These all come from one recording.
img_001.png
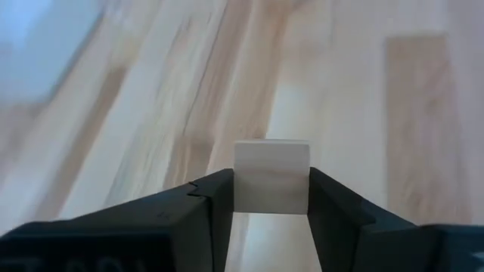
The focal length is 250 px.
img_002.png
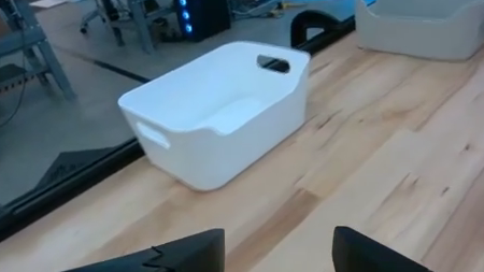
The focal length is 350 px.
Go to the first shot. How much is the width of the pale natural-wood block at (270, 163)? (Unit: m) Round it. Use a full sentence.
From the image, the width of the pale natural-wood block at (270, 163) is estimated at 0.03 metres.
